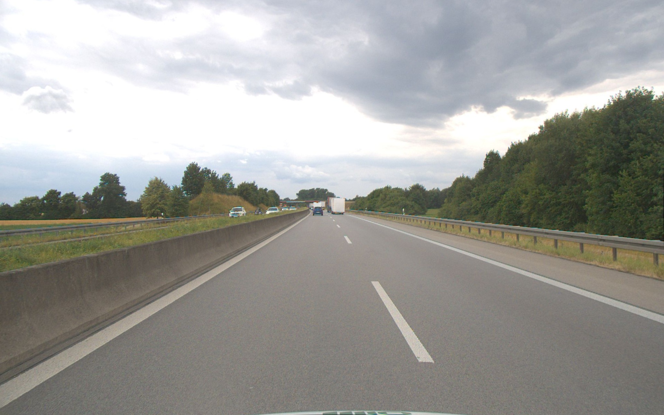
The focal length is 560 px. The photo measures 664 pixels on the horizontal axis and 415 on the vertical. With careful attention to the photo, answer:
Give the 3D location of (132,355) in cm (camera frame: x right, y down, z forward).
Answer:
(-209, 147, 570)

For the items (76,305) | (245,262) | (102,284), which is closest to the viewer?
(76,305)

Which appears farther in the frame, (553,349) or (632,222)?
(632,222)

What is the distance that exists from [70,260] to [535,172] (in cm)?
7415

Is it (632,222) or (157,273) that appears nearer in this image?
(157,273)

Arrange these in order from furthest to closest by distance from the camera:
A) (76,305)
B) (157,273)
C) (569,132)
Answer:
(569,132) → (157,273) → (76,305)

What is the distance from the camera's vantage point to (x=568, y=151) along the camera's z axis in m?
69.2

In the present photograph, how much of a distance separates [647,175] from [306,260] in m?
45.3

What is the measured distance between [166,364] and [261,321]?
211 centimetres

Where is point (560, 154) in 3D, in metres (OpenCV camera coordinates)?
(27.52, -5.86, 68.78)

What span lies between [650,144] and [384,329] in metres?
55.8

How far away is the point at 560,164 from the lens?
70689 mm

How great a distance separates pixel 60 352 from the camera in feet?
19.0

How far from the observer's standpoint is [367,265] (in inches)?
576

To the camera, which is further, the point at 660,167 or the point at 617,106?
the point at 617,106

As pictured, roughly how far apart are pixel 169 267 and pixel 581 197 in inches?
2530

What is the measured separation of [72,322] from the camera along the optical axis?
6498mm

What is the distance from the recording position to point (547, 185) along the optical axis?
2776 inches

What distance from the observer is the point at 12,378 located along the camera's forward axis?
4929mm

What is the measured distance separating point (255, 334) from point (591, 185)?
2343 inches

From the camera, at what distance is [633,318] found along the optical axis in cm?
760

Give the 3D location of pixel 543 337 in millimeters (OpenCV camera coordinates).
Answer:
(2409, 1482, 6528)

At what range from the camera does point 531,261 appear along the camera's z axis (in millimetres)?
15563
